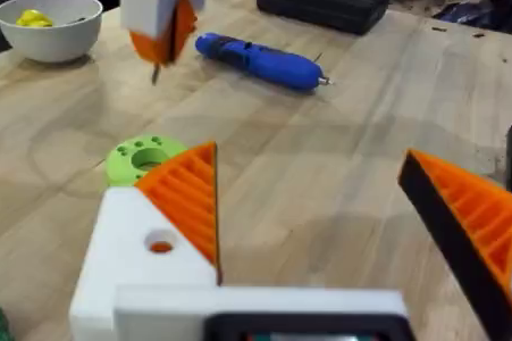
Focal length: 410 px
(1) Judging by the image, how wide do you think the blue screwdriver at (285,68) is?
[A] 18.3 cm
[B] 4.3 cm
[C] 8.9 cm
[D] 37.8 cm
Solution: B
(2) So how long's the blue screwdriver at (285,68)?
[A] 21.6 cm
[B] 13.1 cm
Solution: A
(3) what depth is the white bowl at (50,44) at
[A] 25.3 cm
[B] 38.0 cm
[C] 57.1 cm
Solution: C
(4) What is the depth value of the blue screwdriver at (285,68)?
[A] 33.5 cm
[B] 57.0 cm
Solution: B
